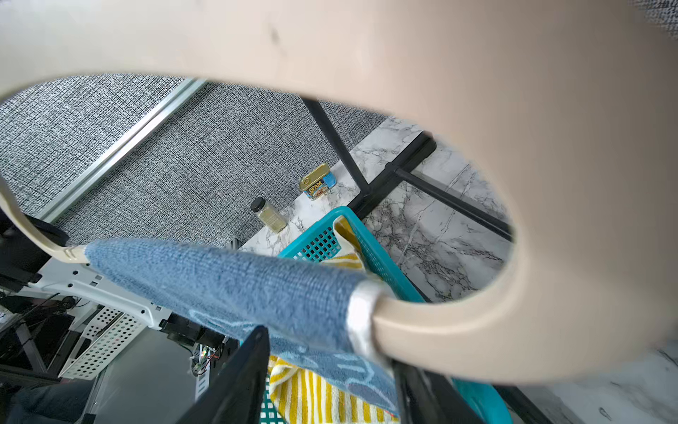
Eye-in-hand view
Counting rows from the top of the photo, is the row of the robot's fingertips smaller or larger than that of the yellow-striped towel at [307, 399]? The row number is smaller for the robot's fingertips.
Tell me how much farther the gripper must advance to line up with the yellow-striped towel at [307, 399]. Roughly 11.5cm ahead of the tips.
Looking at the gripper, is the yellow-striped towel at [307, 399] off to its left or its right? Left.
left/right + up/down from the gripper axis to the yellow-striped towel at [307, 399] Move 3.3cm to the left and 27.5cm down.
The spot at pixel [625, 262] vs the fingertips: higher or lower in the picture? The spot at pixel [625, 262] is higher in the picture.
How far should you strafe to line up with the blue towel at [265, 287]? Close to 2.4cm to the left.
